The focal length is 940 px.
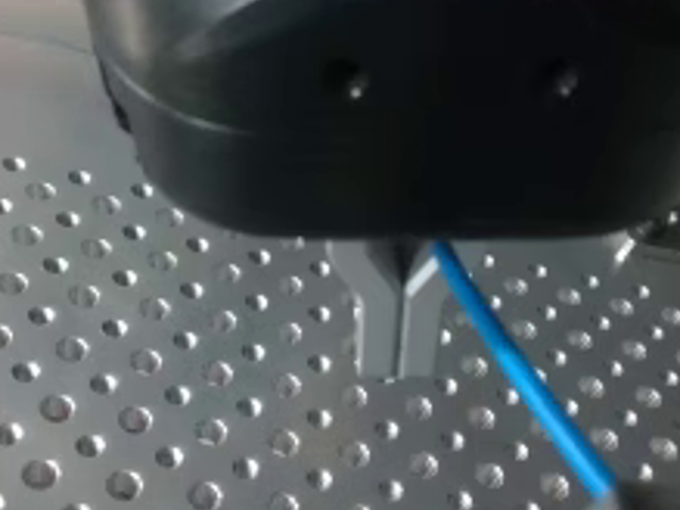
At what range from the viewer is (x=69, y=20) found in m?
0.361

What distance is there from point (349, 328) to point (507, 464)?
0.205 ft

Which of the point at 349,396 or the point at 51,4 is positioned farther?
the point at 51,4

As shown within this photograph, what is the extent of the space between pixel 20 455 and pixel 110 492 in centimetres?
2.4

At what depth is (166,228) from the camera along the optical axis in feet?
0.977

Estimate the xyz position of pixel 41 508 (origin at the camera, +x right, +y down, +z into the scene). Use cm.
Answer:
(-7.1, 6.0, 22.1)

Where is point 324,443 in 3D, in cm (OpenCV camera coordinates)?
(-0.4, 5.2, 25.6)

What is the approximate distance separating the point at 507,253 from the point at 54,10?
0.193 metres

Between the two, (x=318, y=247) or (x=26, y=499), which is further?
(x=318, y=247)

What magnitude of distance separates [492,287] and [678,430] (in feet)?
0.246

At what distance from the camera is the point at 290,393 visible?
270 millimetres

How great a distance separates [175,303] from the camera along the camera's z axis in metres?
0.277

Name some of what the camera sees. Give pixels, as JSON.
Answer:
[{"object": "thin blue cable", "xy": [526, 374]}]

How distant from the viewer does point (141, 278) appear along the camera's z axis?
0.281 meters

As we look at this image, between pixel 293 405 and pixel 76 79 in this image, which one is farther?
pixel 76 79

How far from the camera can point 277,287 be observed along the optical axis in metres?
0.294

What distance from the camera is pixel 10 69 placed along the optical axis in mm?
332

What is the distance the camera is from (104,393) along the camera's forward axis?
248 mm
